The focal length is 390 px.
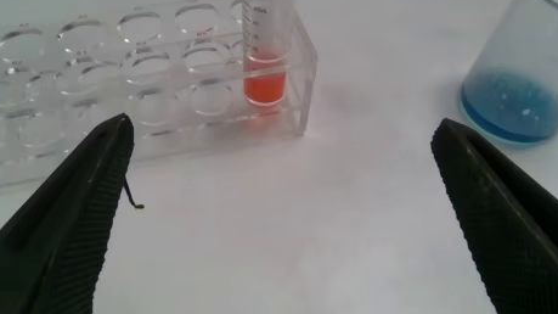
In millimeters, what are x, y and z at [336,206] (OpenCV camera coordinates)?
(36, 31, 254)

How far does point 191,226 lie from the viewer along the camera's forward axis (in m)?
0.24

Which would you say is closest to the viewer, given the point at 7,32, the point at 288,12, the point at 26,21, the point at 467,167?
the point at 467,167

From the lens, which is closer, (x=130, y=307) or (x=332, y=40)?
(x=130, y=307)

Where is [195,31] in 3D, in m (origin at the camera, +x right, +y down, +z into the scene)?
(-0.054, -0.080, 0.244)

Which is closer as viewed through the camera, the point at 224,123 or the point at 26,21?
the point at 224,123

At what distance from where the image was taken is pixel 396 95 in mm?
312

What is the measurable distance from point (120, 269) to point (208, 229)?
0.06 m

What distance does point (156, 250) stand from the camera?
0.23 metres

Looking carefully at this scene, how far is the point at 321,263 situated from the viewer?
0.765 ft

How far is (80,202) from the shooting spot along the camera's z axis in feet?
0.26

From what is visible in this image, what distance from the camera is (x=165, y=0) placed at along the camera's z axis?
0.37m

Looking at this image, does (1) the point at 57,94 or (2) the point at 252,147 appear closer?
(1) the point at 57,94

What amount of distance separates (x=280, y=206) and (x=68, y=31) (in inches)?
6.93

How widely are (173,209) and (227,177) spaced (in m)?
0.04

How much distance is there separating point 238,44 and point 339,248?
137mm

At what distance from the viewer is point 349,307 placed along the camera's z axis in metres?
0.22

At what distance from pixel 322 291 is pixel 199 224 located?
8.2 cm

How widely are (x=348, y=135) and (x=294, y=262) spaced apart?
0.335 ft

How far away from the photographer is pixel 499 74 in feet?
0.88

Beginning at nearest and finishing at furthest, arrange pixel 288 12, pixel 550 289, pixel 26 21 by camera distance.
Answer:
pixel 550 289 → pixel 288 12 → pixel 26 21

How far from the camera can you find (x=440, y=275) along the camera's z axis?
235 millimetres

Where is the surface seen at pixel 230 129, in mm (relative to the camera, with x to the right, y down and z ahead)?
(-35, -20, 280)
